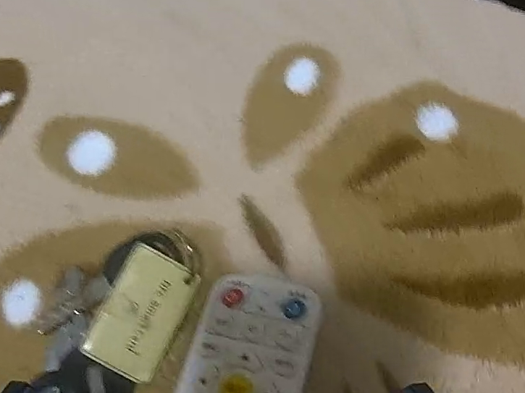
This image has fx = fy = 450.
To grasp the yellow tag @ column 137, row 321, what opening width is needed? ~3.0 centimeters
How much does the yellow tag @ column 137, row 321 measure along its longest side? ~4.9 centimeters
